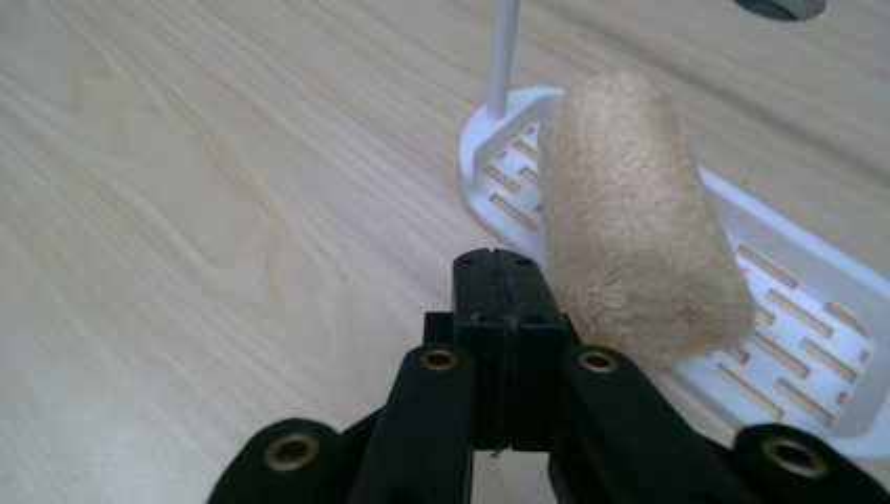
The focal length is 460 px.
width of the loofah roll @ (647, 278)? Around 4.4 cm.
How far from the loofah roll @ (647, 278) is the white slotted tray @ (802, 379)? Around 7.3 cm.
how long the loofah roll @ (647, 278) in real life Around 8.6 cm.
